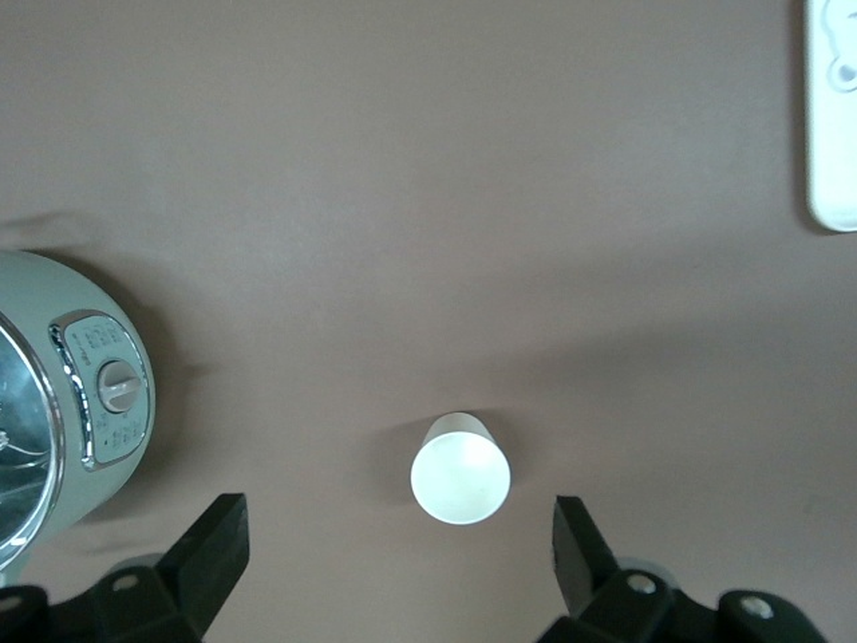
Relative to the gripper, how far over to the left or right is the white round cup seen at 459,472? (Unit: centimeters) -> right 3.1
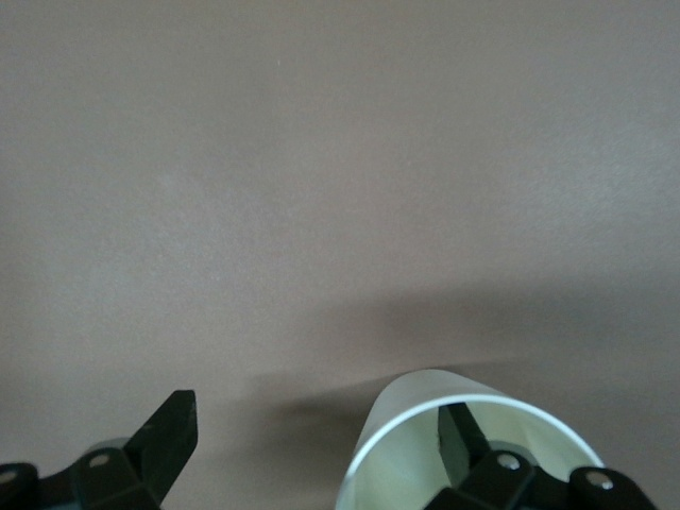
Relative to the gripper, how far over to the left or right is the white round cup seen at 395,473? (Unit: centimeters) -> right 3.4
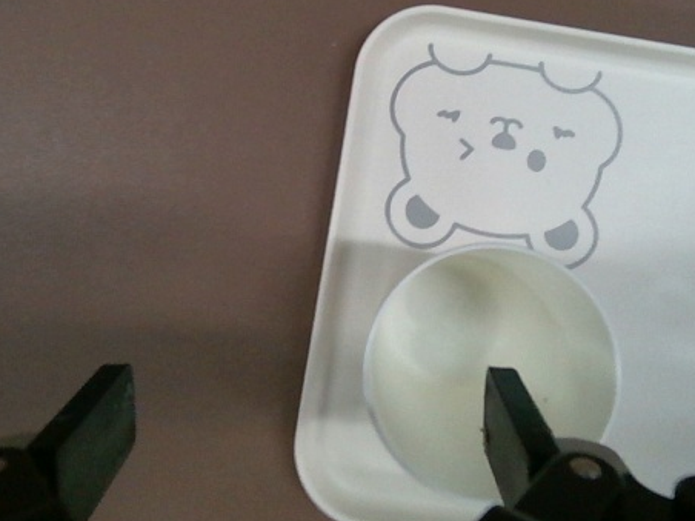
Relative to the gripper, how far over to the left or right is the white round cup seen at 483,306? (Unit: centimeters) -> right 6.9
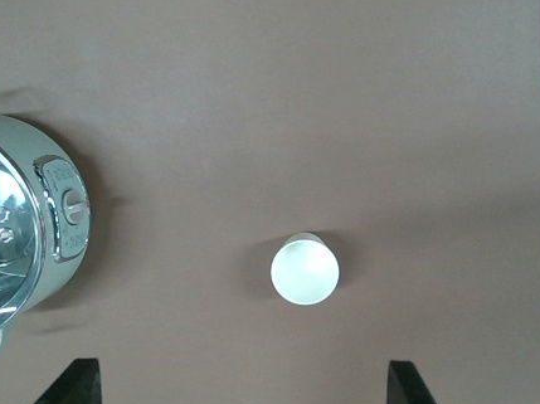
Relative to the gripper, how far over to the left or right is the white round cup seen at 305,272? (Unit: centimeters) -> right 4.4
